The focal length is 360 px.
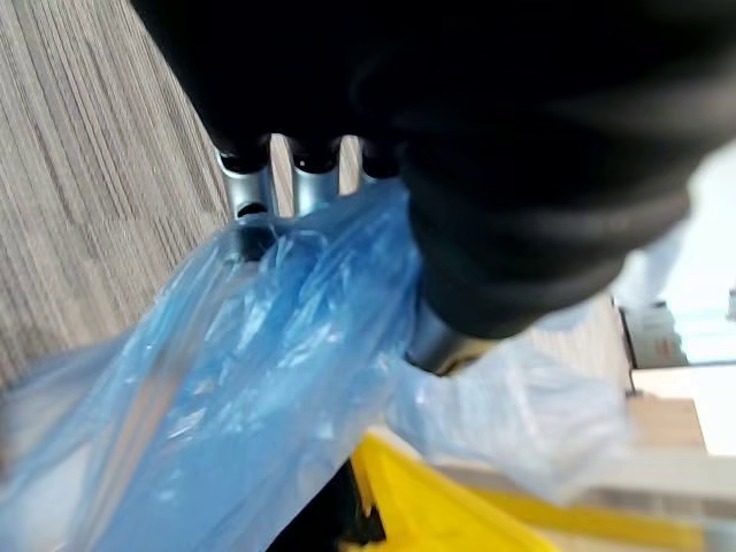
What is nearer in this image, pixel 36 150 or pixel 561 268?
pixel 561 268

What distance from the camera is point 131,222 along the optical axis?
0.587 metres

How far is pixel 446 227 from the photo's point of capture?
6.7cm

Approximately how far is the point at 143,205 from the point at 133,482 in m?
0.615

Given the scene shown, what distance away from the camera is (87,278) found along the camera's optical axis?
53.4 centimetres

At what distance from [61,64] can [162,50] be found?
71.6cm

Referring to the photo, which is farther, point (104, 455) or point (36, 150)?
point (36, 150)

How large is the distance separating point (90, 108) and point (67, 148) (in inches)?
3.23

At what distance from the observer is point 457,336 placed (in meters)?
0.099

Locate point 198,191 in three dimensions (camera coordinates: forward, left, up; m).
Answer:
(0.675, 0.331, 0.196)

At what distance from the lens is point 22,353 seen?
46.9 centimetres

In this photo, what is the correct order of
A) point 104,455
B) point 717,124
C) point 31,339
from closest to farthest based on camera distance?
1. point 717,124
2. point 104,455
3. point 31,339

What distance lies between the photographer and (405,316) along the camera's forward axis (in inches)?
4.35

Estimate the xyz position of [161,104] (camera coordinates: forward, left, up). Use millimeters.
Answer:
(650, 385, 346)

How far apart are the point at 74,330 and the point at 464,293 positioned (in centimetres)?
62.4

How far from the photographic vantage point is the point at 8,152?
0.488 metres

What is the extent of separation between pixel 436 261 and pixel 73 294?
2.056 ft

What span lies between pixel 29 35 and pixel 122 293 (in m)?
0.405

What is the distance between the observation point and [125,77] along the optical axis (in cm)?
61.3

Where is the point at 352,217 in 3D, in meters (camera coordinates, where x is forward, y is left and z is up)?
(0.122, 0.008, 0.027)

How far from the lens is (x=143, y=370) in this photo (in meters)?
0.140

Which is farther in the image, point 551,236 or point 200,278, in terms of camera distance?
point 200,278

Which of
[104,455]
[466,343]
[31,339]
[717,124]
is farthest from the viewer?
[31,339]
